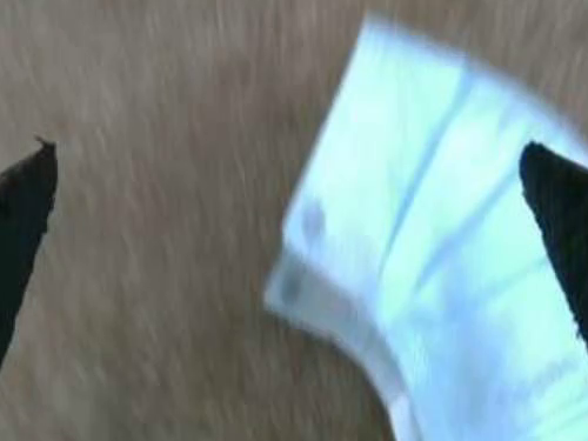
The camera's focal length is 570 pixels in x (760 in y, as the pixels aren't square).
If I'm looking through this camera, how far away is the point at [20, 381]? -> 8 inches.
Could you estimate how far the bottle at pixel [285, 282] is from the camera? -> Can't see any bottle.
how far away is the pale blue tissue at pixel [445, 287] from the camera in this shot -> 7 inches.
